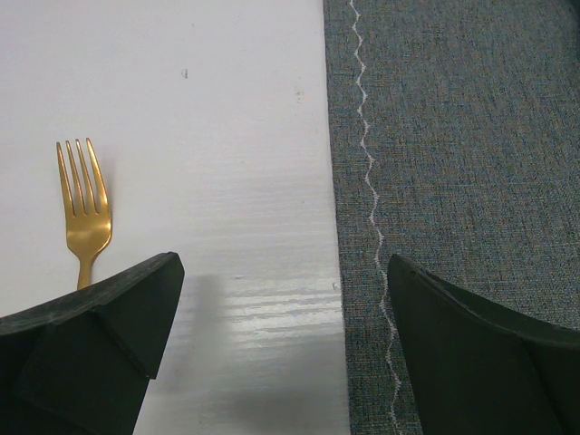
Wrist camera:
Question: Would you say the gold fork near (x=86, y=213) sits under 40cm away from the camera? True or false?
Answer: true

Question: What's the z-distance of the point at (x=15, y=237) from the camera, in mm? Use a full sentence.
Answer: Along the camera's viewing axis, the point at (x=15, y=237) is 190mm out.

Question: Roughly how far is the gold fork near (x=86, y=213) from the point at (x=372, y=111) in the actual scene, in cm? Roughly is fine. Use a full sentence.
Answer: The actual distance between the gold fork near (x=86, y=213) and the point at (x=372, y=111) is close to 17cm.

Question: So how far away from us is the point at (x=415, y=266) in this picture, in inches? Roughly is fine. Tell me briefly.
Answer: The point at (x=415, y=266) appears at a camera distance of 5in.

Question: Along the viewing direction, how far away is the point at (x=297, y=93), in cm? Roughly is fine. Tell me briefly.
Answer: The depth of the point at (x=297, y=93) is 22cm.

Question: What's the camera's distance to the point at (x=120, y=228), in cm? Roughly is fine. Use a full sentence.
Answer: Seen from the camera, the point at (x=120, y=228) lies at a depth of 19cm.

